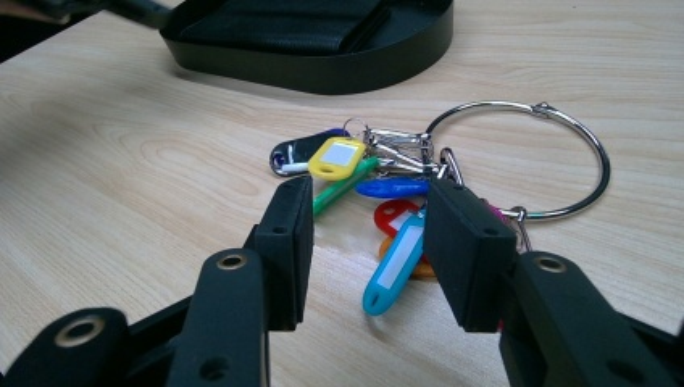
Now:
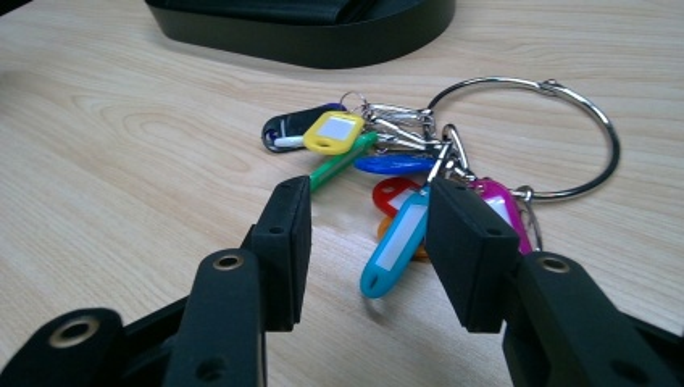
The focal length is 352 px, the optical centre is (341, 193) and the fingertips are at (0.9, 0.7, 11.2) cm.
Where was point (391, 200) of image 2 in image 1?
[391, 221]
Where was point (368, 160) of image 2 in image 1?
[369, 184]
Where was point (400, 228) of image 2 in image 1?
[400, 247]
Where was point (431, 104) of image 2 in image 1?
[429, 128]
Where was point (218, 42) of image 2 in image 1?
[228, 71]
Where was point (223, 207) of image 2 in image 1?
[234, 229]
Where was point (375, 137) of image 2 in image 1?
[376, 161]
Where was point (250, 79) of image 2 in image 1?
[259, 106]
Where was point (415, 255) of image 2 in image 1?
[414, 273]
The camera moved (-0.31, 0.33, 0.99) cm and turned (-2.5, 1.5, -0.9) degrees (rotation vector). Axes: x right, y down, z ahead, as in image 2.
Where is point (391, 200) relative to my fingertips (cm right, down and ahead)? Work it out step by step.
Same point in image 1: (391, 221)
Lens distortion: small
Without the rotation = (391, 221) rotated by (2.5, -1.5, 0.9) degrees = (381, 206)
Shift in x = 381 - 391 = -10 px
Pixels from centre = 381 - 341 = 40 px
Depth = (focal length * move right - pixels from centre * move ahead) / shift = (352 * (-0.31) - 40 * 0.99) / (-10) = (-109.12 - 39.6) / (-10) = -148.72 / (-10) = 14.9 cm
Right of the camera = (x - centre x) * depth / focal length = (391 - 341) * 14.9 / 352 = 2.1 cm
Down from the camera = (y - centre y) * depth / focal length = (200 - 193) * 14.9 / 352 = 0.3 cm
Offset = (right, down, depth) - fingertips = (2.1, 0.3, 14.9) - (0.9, 0.7, 11.2) = (1.2, -0.4, 3.7) cm
If I closed now, would that point be between the fingertips? no
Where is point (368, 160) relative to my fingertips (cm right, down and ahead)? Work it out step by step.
Same point in image 1: (369, 184)
Lens distortion: small
Without the rotation = (369, 184) rotated by (2.5, -1.5, 0.9) degrees = (360, 169)
Shift in y = 169 - 160 = 9 px, too small to triangulate
Depth ≈ 14.7 cm
Right of the camera = (x - centre x) * depth / focal length = (368 - 341) * 14.7 / 352 = 1.1 cm
Down from the camera = (y - centre y) * depth / focal length = (160 - 193) * 14.7 / 352 = -1.4 cm
Offset = (right, down, depth) - fingertips = (1.1, -1.4, 14.7) - (0.9, 0.7, 11.2) = (0.2, -2.1, 3.5) cm
If I closed now, would that point be between the fingertips? no
